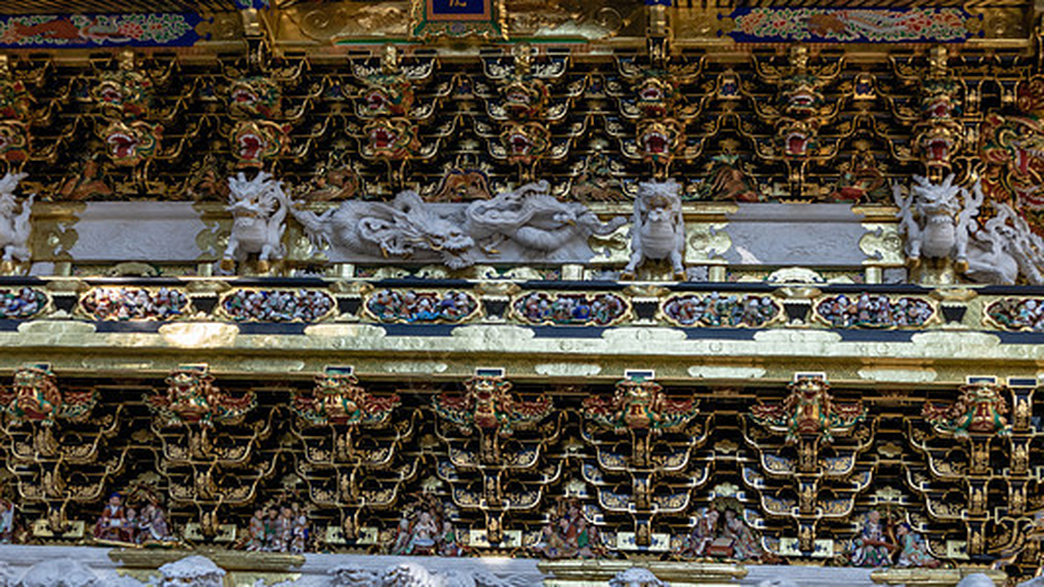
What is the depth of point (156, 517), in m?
9.797
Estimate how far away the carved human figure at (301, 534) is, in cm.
971.1
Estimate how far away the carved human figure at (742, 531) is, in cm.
954.7
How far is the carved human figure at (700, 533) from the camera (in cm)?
954.7
